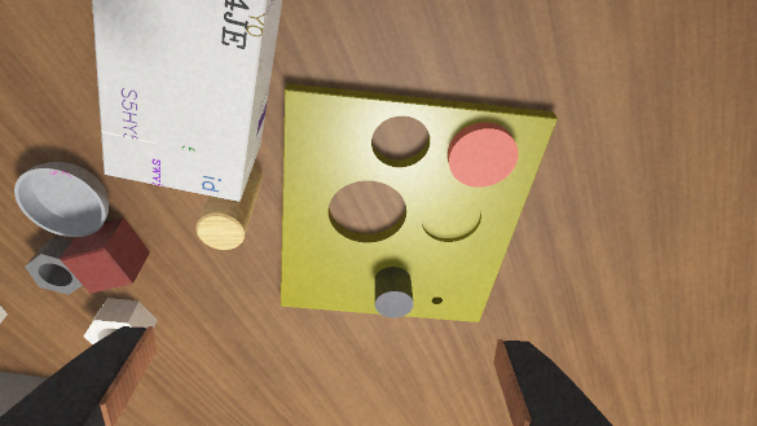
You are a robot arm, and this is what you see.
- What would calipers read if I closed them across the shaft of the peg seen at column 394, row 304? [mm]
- 25 millimeters.
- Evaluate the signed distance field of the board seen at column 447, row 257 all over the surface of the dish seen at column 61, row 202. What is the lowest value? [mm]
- 103 millimeters.
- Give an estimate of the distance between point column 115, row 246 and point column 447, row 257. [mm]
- 203 millimeters.
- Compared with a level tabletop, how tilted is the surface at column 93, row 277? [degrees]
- 0 deg.
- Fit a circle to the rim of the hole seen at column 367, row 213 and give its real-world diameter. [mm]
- 47 millimeters.
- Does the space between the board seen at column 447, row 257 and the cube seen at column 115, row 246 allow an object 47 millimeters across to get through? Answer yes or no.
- Yes.
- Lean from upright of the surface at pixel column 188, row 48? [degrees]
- 90 deg.
